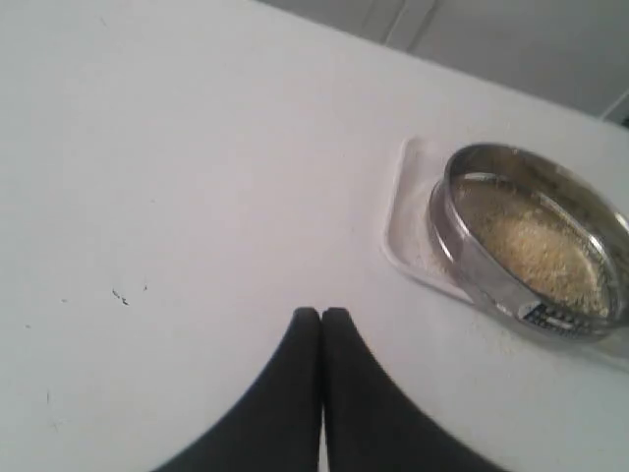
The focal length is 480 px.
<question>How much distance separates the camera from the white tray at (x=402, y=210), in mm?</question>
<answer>Somewhere near 462 mm.</answer>
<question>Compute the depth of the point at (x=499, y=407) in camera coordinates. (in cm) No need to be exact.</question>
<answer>I'd say 36 cm.</answer>
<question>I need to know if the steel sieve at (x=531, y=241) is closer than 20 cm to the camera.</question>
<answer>No.</answer>
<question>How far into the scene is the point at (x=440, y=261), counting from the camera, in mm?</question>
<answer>435 mm from the camera.</answer>
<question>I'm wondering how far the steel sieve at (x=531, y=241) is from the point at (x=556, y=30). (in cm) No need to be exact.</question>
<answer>They're about 58 cm apart.</answer>
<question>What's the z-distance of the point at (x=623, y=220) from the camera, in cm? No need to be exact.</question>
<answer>The point at (x=623, y=220) sits about 48 cm away.</answer>
